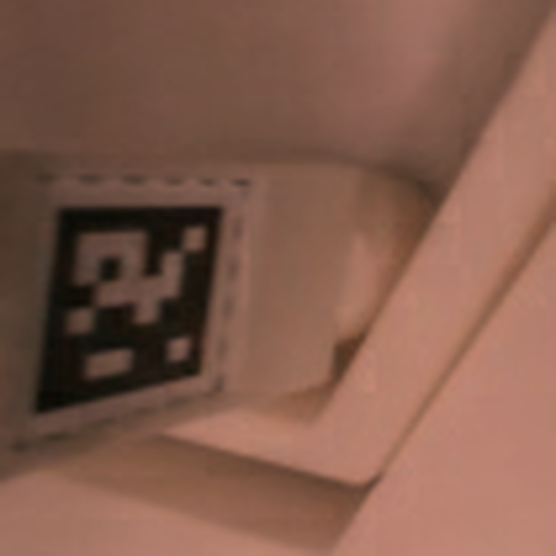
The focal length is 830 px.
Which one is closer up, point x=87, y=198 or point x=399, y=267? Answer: point x=87, y=198
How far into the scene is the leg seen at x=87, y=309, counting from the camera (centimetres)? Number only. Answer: 8.6
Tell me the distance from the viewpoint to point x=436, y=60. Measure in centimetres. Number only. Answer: 13.7
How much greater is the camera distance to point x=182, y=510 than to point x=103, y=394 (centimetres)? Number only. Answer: 3.7
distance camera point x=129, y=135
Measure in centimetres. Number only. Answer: 15.0
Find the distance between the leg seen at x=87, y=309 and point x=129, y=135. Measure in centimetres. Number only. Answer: 7.1
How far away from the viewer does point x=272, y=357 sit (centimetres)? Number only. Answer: 11.1
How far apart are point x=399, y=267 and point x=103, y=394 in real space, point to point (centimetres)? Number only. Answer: 4.3
